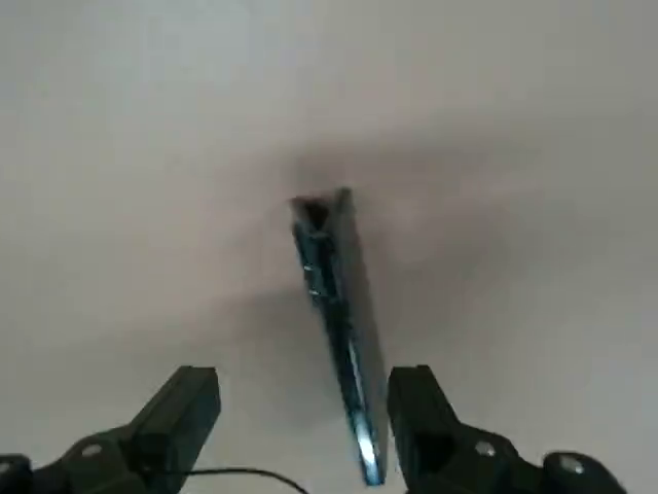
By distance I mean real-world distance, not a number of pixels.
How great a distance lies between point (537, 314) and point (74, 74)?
0.311 metres

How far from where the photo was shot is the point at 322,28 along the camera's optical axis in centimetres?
20.0

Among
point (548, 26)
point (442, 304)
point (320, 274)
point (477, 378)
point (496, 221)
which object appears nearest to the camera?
point (320, 274)

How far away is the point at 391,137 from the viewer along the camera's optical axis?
0.221 metres

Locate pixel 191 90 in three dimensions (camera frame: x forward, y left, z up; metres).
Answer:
(0.209, 0.074, 0.085)

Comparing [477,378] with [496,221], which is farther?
[477,378]

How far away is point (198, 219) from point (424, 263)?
0.141m

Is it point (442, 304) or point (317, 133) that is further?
point (442, 304)

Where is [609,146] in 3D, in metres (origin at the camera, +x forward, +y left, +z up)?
(0.226, -0.159, 0.060)

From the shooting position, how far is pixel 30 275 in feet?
0.809

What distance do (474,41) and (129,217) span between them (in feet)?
0.706

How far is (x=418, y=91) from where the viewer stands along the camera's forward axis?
0.212 meters

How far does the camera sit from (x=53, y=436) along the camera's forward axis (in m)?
0.296

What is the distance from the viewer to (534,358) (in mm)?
282

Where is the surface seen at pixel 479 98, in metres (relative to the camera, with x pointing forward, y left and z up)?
(0.214, -0.080, 0.083)

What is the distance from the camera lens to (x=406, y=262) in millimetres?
250

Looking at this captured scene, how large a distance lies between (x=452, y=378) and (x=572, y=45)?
21.8cm

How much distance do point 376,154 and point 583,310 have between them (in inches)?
7.02

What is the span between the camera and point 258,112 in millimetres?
214

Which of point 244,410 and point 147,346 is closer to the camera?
point 147,346

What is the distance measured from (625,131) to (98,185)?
30.2 centimetres

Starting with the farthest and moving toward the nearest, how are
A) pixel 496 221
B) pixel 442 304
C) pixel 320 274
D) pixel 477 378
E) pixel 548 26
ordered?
pixel 477 378 → pixel 442 304 → pixel 496 221 → pixel 548 26 → pixel 320 274

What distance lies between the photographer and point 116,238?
23.9 cm
